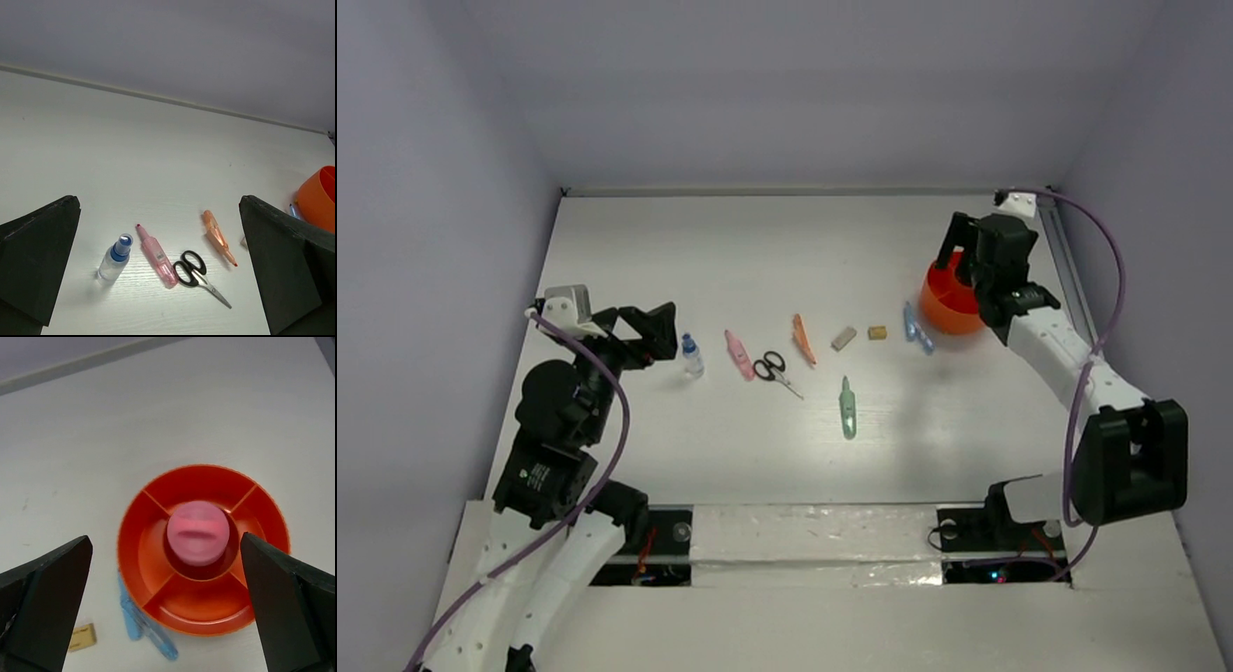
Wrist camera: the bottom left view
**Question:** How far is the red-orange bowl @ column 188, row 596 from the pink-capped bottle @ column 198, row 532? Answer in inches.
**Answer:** About 3.3 inches, straight-line.

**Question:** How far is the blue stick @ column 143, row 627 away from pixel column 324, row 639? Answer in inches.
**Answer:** About 10.6 inches apart.

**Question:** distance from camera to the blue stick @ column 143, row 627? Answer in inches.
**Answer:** It's about 12.1 inches away.

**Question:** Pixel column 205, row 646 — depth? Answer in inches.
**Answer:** About 11.7 inches from the camera.

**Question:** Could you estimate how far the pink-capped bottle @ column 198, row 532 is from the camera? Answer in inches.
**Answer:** Roughly 7.4 inches from the viewpoint.

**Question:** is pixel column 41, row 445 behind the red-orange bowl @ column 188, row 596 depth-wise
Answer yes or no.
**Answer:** Yes.

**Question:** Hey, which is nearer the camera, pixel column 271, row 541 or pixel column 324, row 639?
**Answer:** Pixel column 324, row 639 is closer to the camera.

